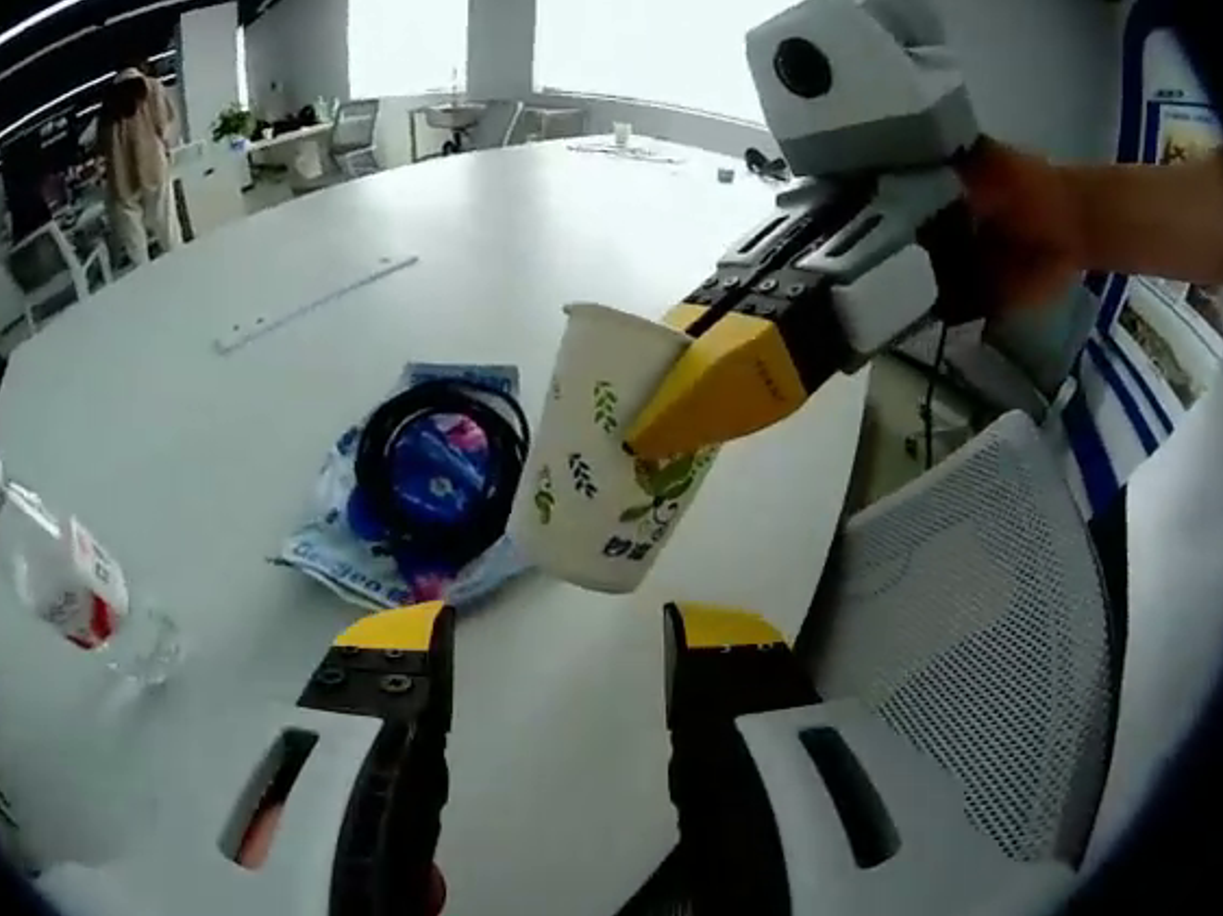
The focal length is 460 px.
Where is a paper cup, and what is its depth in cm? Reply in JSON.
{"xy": [597, 512], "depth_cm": 12.7}
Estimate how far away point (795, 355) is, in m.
0.102
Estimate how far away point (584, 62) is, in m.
2.169
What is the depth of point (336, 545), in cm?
23.9
